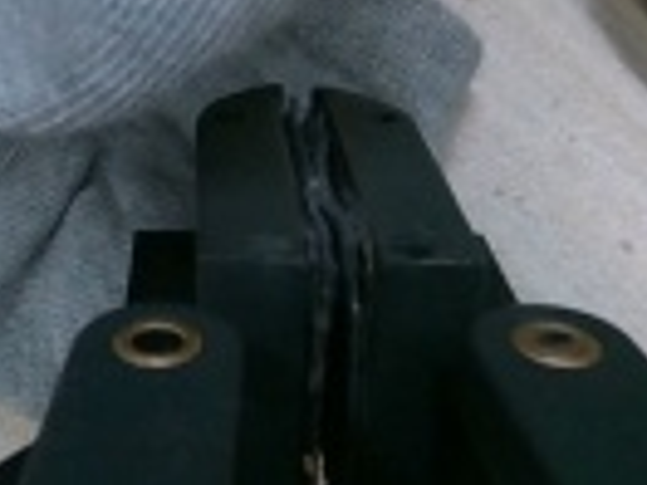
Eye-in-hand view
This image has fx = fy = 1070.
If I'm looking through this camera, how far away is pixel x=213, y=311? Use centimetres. I'd say 7.3 centimetres.
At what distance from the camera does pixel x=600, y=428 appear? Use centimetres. Its depth is about 6.2 centimetres.
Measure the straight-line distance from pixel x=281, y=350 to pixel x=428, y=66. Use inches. I'd say 1.9 inches.
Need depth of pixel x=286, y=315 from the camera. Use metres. Maybe 0.073 metres.
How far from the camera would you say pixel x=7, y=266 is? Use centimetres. I'd estimate 9.4 centimetres.
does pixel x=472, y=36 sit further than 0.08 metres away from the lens yes
